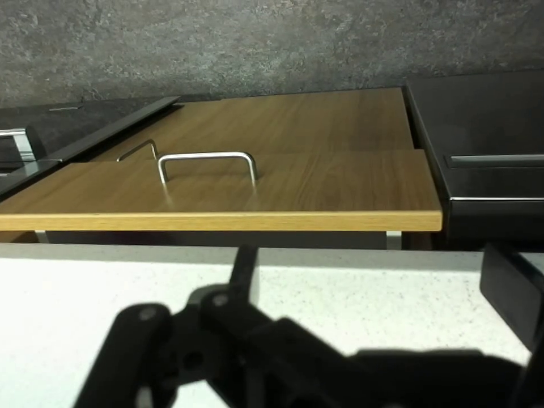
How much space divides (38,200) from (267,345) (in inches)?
17.83

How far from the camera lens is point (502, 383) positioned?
8.4cm

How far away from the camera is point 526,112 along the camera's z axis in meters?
0.552

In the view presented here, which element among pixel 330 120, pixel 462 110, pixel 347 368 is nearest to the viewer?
pixel 347 368

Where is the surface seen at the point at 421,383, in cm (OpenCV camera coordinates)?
(3.1, 3.8, 8.5)

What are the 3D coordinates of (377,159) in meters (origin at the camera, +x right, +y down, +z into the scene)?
(0.111, -0.047, 0.432)

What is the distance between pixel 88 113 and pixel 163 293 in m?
0.802

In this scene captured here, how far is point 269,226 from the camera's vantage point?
1.200ft

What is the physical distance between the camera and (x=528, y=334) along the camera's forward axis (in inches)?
4.99

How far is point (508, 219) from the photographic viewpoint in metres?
0.328

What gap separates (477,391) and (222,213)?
0.307 meters

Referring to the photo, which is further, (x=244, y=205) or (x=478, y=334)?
(x=244, y=205)

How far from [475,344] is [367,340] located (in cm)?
8.0

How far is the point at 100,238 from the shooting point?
0.436 meters

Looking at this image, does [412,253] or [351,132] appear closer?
[412,253]

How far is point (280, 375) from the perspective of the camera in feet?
0.279

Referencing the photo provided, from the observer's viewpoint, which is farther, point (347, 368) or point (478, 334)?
point (478, 334)

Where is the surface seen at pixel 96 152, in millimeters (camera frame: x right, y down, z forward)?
(-307, -90, 742)

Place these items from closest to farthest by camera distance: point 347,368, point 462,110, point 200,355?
point 347,368
point 200,355
point 462,110

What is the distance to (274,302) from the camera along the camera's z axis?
0.333 metres

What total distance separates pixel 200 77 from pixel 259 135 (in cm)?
53.2

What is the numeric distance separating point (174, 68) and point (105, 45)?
220mm

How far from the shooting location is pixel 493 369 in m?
0.089
